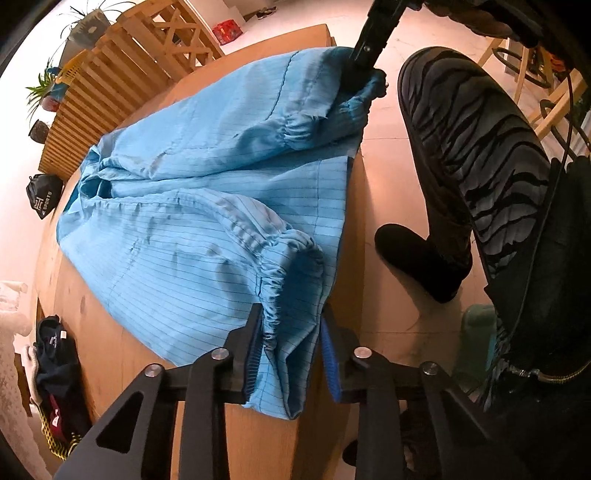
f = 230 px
Prompt: Is the point at column 144, row 306 at less than 37 centimeters from the camera?
A. No B. Yes
Response: B

Prompt: Is the point at column 209, row 298 at less than 7.4 centimeters from the camera?
A. Yes B. No
Response: B

Prompt: Is the point at column 140, row 314 at less than 7.2 centimeters from the camera?
A. Yes B. No
Response: B

Prompt: Is the point at column 185, row 172 at less than 10 centimeters from the camera?
A. No B. Yes
Response: A

Prompt: Is the point at column 351, row 376 at less than 4 centimeters from the camera?
A. Yes B. No
Response: B

Prompt: Is the point at column 197, row 203 at less than 20 centimeters from the camera?
A. Yes B. No
Response: A

Prompt: depth of the point at column 122, row 178
A. 23.5 centimeters B. 49.4 centimeters
Response: A

